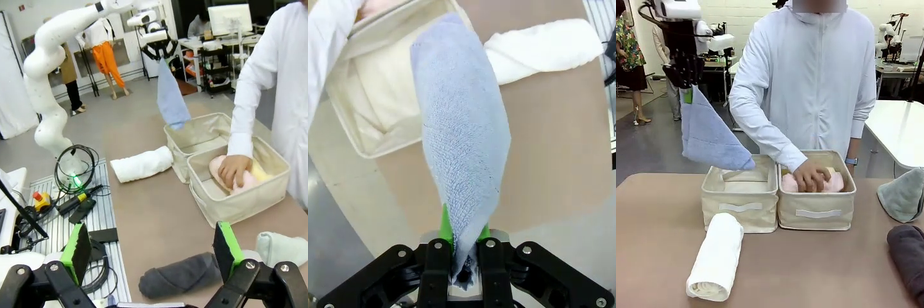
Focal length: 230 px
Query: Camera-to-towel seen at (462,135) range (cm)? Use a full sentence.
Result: The z-distance from the camera to the towel seen at (462,135) is 14.0 cm.
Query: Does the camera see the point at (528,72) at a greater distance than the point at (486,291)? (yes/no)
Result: Yes
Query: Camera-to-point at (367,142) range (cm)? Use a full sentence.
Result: In this image, the depth of the point at (367,142) is roughly 45.4 cm.
